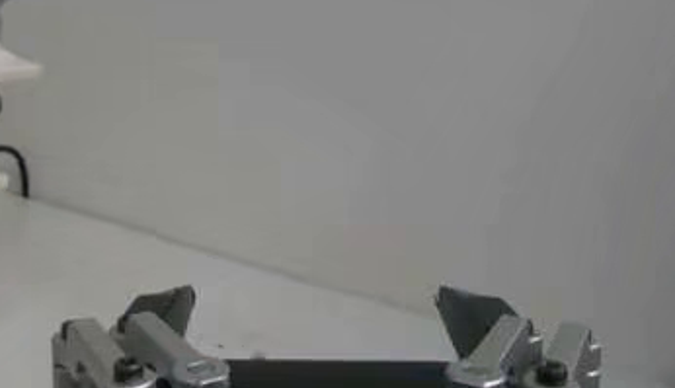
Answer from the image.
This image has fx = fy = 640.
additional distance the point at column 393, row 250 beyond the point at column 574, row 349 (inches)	16.3
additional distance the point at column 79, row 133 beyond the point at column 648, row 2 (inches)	4.7
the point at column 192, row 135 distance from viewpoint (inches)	23.3
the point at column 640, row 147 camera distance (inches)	20.6
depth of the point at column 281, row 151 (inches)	22.8
